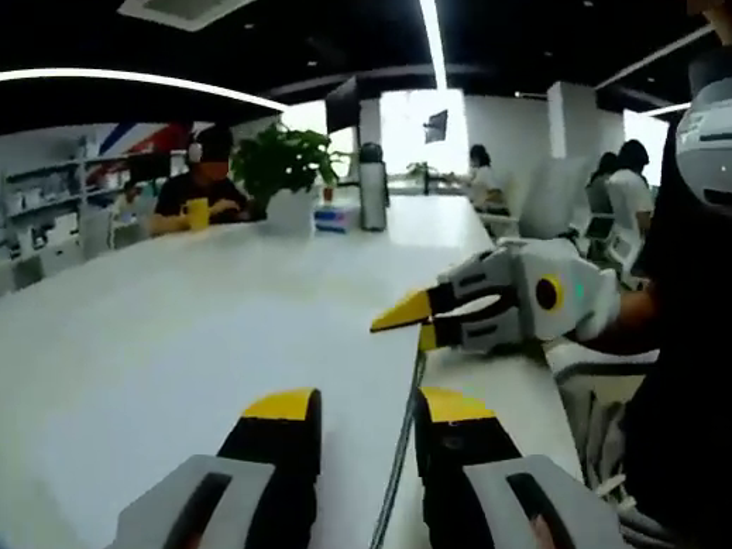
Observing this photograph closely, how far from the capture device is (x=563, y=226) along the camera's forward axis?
0.913m

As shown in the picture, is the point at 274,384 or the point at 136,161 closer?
the point at 274,384

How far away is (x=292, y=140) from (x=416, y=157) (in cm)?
492.9

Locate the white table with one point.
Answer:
(153, 345)

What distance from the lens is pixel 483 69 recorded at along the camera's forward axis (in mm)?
3828

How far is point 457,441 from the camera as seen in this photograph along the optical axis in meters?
0.069

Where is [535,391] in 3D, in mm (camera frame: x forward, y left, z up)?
(187, -128, -89)

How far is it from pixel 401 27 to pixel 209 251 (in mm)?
3883

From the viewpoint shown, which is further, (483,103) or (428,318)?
(483,103)

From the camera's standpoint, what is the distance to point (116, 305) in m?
0.346

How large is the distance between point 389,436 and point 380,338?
11.6cm

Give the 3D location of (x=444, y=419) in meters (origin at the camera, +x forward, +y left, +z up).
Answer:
(0.081, -0.024, -0.044)

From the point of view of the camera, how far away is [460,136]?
487.9 cm

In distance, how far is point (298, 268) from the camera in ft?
1.604

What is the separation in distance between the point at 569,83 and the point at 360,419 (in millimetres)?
5604

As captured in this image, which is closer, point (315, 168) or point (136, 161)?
point (315, 168)

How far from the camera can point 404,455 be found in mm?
151

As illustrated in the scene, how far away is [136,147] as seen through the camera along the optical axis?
355.9cm
